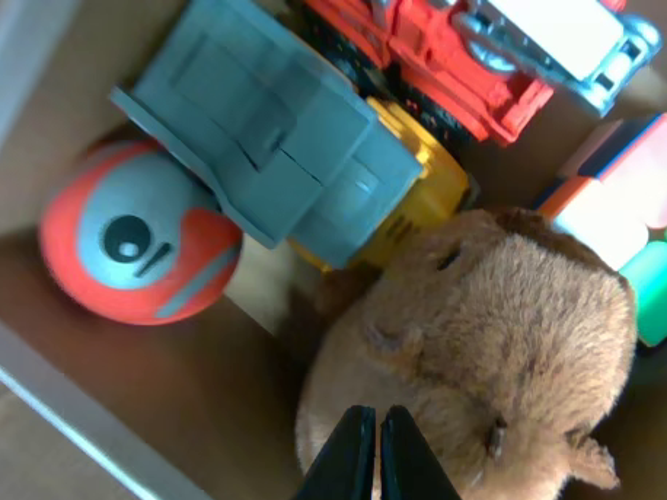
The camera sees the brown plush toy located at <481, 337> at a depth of 109 mm.
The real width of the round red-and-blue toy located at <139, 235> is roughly 51 mm.
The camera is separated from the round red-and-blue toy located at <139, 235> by 132 mm.
